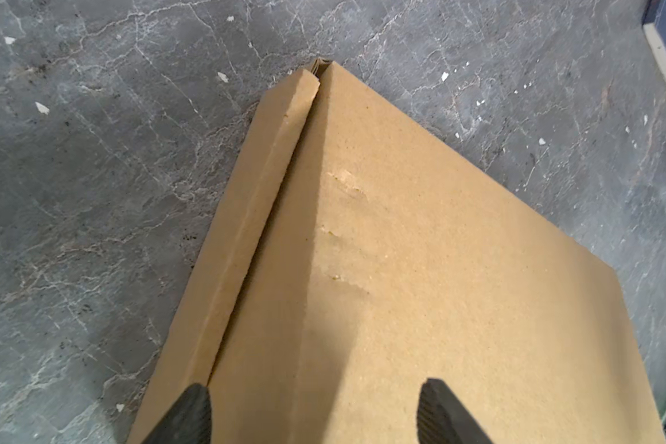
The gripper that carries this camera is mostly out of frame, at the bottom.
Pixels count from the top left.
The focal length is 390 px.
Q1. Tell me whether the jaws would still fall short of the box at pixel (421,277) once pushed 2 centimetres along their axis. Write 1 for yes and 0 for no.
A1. 1

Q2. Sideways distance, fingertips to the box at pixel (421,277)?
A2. right: 1.5 inches

